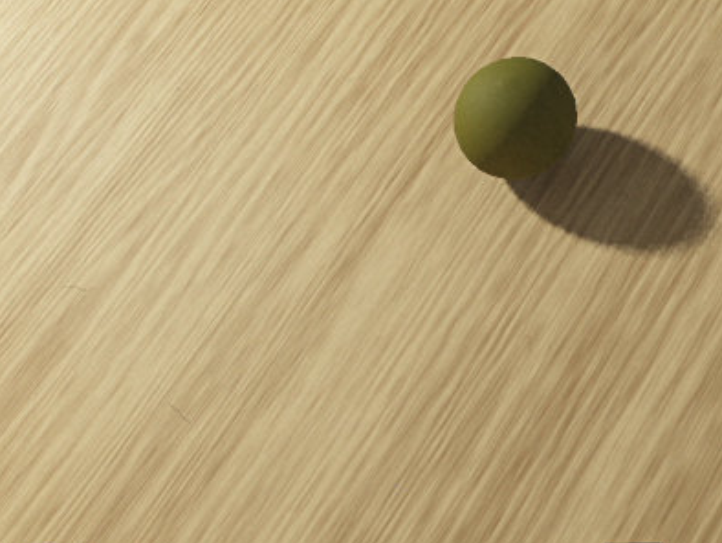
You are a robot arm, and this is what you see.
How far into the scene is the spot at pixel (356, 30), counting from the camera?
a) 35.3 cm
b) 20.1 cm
a
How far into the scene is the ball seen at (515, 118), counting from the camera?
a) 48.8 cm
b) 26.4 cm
b
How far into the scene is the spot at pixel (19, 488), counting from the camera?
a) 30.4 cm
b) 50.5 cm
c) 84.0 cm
a
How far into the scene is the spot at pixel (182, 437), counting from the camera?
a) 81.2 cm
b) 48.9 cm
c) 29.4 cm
c
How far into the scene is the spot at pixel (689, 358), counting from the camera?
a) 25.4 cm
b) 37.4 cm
a
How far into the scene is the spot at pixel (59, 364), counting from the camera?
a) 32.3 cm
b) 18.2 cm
a
